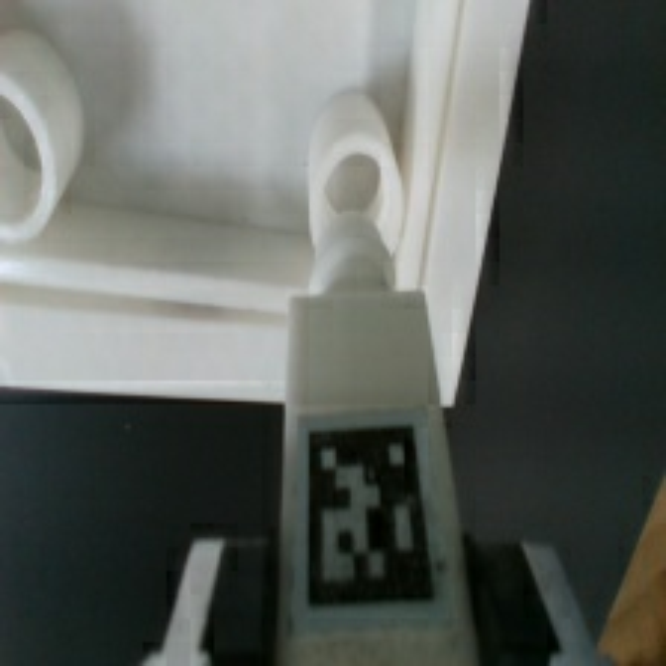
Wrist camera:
(1) Not the pixel distance, the real one: how far is point x=608, y=295 from point x=60, y=640 in cm?
Solution: About 29 centimeters, straight-line.
(2) So how far is point x=498, y=233 from point x=206, y=435 in cm?
Solution: I'd say 14 centimeters.
(3) From where the camera stands, is point x=185, y=301 or point x=60, y=640 closer?
Solution: Point x=185, y=301, by the look of it.
(4) How much deeper does point x=206, y=435 sit in the image than point x=141, y=31 in cm?
Solution: Estimated 6 centimeters.
(5) Is the distance from the camera to point x=138, y=548 greater than the distance to point x=498, y=233? Answer yes or no.
Solution: yes
(6) what is distance of point x=608, y=295 to the camera
In cm, please.
Solution: Looks like 22 centimeters.
(7) Could you work out the distance between point x=138, y=548 and point x=141, y=31 in cm?
Solution: That's roughly 14 centimeters.
